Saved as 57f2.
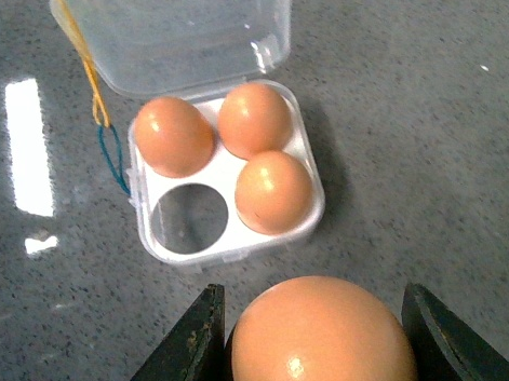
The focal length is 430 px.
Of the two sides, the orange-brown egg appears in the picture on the left.
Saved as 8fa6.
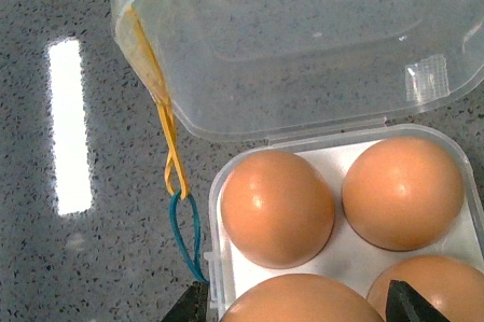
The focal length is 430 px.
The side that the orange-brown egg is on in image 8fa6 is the right.
